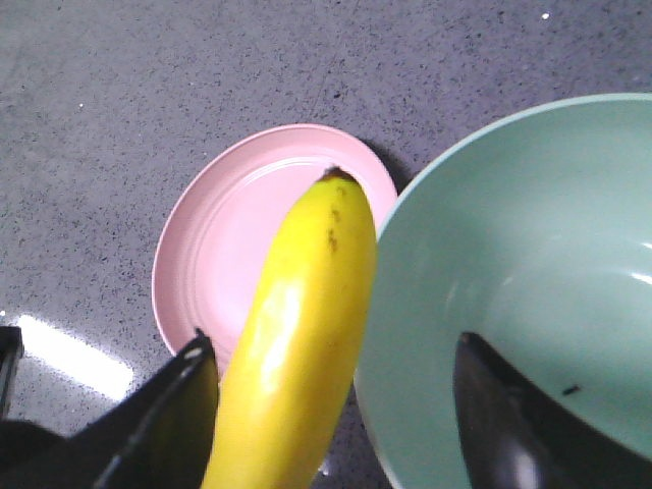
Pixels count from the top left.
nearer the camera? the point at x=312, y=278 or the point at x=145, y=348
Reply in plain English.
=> It's the point at x=312, y=278.
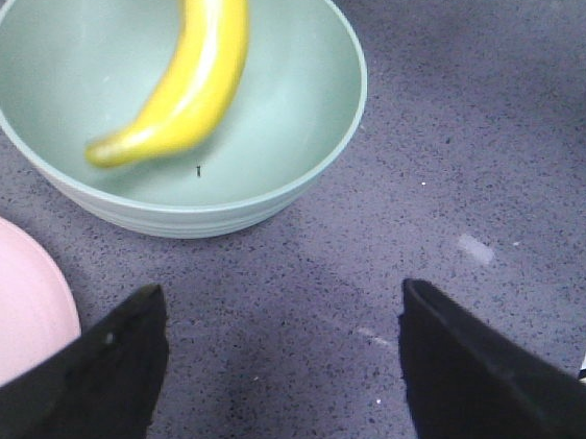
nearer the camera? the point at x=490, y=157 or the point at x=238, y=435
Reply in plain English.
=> It's the point at x=238, y=435.
